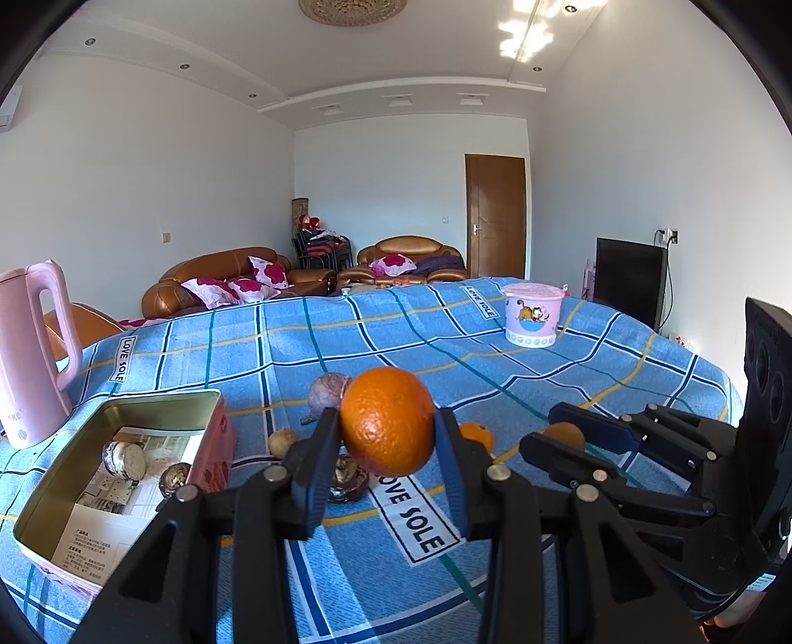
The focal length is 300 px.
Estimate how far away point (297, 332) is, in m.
0.422
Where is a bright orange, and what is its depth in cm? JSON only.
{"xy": [387, 421], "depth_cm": 10.6}
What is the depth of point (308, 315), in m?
0.459
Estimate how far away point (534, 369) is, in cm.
35.6
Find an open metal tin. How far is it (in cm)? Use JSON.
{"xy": [164, 411], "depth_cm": 22.7}
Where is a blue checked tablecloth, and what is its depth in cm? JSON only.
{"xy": [347, 347], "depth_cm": 41.6}
